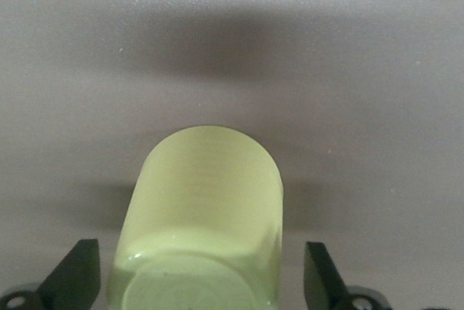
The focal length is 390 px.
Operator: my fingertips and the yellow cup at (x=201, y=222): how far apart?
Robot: ~4.8 centimetres
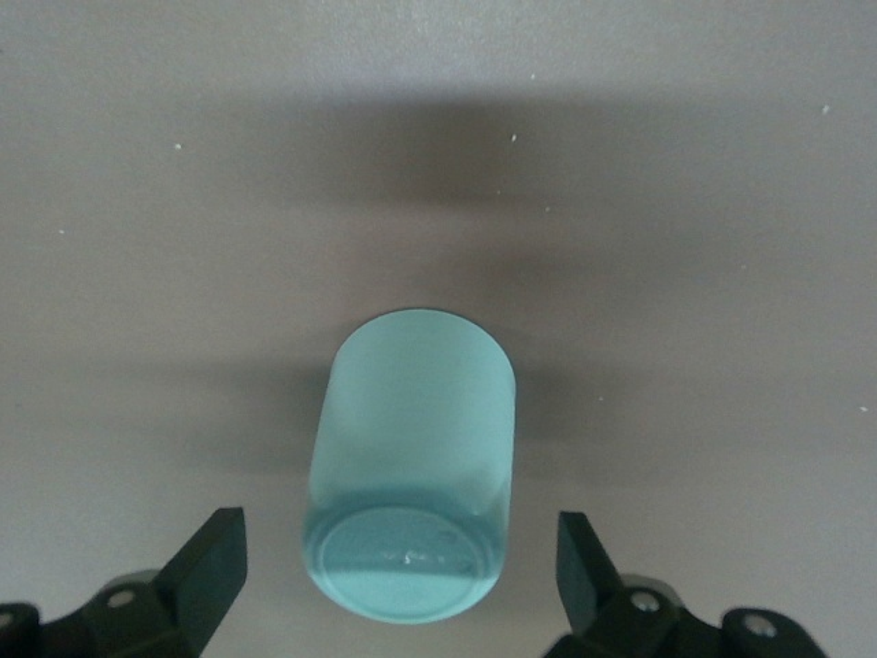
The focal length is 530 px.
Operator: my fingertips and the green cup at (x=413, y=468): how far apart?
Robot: ~4.0 centimetres
